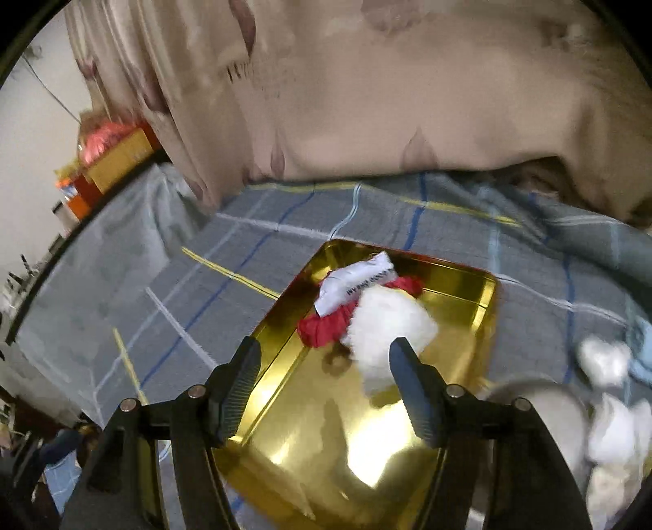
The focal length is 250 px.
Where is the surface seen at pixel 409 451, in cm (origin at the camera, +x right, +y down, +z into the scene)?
(6.3, 13.0, 14.7)

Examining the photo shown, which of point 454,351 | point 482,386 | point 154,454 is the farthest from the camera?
point 454,351

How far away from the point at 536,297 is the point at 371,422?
0.661 ft

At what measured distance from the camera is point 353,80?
25.2cm

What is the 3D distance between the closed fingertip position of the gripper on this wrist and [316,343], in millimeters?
73

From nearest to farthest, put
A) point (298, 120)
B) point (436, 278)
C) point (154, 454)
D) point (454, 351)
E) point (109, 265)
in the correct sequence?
1. point (154, 454)
2. point (454, 351)
3. point (436, 278)
4. point (298, 120)
5. point (109, 265)

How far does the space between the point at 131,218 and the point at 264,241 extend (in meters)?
0.629

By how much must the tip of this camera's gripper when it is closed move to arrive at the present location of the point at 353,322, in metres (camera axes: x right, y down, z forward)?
(0.021, -0.002, 0.060)

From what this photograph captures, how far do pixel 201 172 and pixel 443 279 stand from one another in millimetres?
555

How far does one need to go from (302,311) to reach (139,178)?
806 millimetres

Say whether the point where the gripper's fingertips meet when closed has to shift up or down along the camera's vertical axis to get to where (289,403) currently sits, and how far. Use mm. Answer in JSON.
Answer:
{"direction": "down", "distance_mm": 75}

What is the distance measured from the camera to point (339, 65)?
0.786 feet

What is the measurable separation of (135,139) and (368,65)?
0.794m

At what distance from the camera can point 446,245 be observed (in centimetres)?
26.4

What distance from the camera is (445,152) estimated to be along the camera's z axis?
0.260 metres

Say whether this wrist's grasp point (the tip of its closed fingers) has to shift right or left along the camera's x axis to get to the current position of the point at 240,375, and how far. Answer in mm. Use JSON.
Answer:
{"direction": "left", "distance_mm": 33}

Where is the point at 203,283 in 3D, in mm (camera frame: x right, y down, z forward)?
(-187, 10, 357)

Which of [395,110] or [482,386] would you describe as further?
[395,110]

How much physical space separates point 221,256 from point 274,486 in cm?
34.3

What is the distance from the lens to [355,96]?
0.269m

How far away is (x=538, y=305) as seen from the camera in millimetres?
180

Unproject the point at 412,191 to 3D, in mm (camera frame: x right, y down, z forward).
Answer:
(124, -120, 325)

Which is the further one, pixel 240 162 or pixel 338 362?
pixel 240 162

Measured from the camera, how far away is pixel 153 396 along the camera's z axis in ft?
0.775

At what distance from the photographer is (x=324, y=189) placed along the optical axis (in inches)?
16.26

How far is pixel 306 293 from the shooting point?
24.9 centimetres

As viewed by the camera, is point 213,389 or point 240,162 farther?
point 240,162
